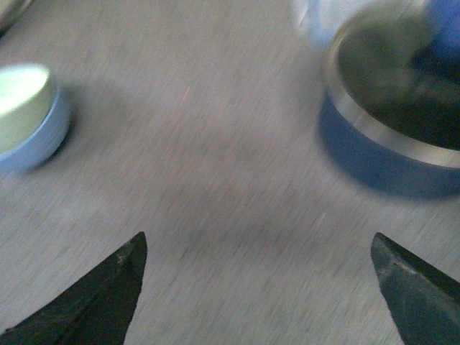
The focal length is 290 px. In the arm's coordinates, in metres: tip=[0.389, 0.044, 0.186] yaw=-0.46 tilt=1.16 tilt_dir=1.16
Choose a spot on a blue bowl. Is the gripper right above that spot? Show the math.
Blue bowl: pixel (26, 156)
Where the gripper would land: (261, 321)
Error right in the picture ≈ -0.231 m
Error up in the picture ≈ 0.144 m
Picture right, in the arm's axes = (cos(yaw), sin(yaw)) = (cos(-0.46), sin(-0.46)) = (0.896, -0.444)
Picture up, in the arm's axes = (-sin(yaw), cos(yaw)) = (0.444, 0.896)
Move = error right × picture right + error up × picture up = -0.231 × (0.896, -0.444) + 0.144 × (0.444, 0.896) = (-0.143, 0.232) m
Goal = tip + move = (0.389, 0.044) + (-0.143, 0.232) = (0.246, 0.276) m
Length of the move = √((-0.143)² + 0.232²) = 0.273 m
Lined up (within 0.02 m)? 0.273 ≥ 0.02, so no
